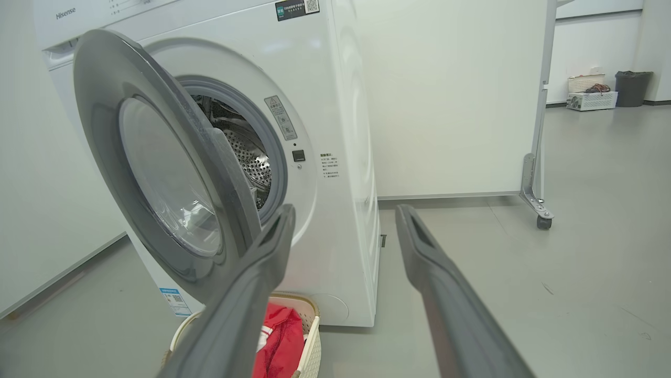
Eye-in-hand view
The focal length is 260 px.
Query: i need the depth for the point at 234,50
In centimetres, please. Digits only.
Result: 41.3
Query: How far is the point at 101,217 from me, looking through this camera, in centimetres? Digits only.
Result: 115.2
Query: Not the pixel distance, the real one: how far is the point at 586,71 from the point at 466,204, in centimetres? Digits only.
Result: 295.0
Query: Work out how far the point at 586,71 is from the camera's viewpoint. In centimetres, please. Digits only.
Result: 266.4
Query: From the camera, how far is the point at 609,281, in centimetres? Digits only.
Result: 66.4
Query: Distance of the point at 466,204 from the lens, in centimetres? Digits only.
Result: 122.4
